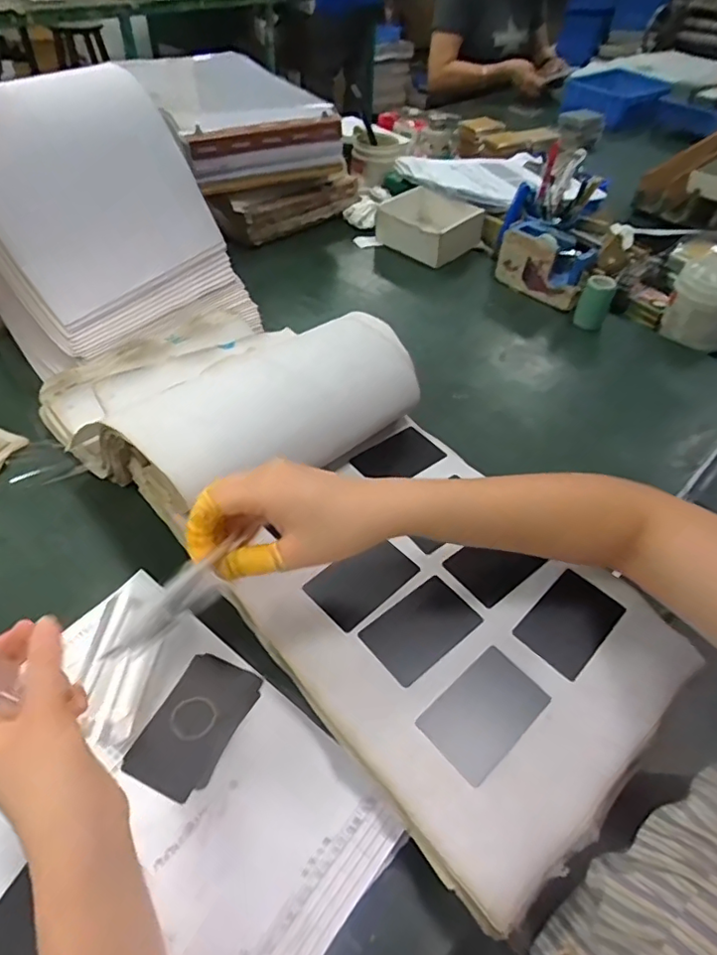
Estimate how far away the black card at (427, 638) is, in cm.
42.7
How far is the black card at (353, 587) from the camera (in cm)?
45.3
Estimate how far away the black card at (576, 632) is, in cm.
43.4
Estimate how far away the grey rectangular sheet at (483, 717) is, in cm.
38.6
